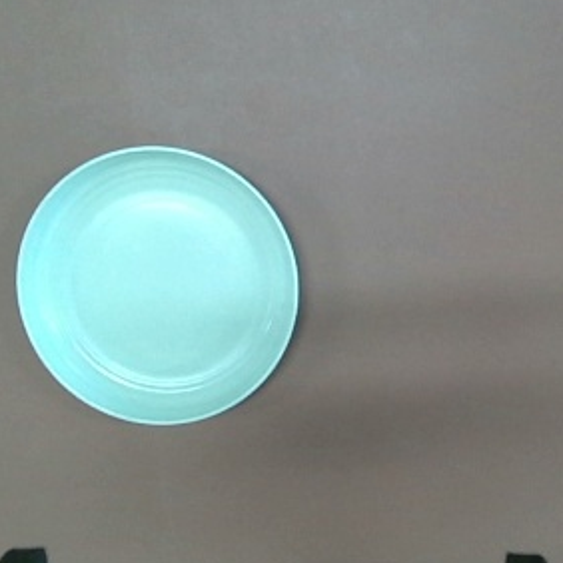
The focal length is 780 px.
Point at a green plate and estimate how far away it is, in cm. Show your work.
Position in the image: (156, 286)
Edge pixels: (16, 285), (300, 285)
Span in pixels = 300 − 16 = 284 px
Physical span ≈ 20.2 cm
Distance = focal length × physical span / span in pixels = 780 × 20.2 / 284 = 55.5 cm
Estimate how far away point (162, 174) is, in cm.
54.6
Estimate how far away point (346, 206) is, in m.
0.556
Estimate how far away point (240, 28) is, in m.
0.538
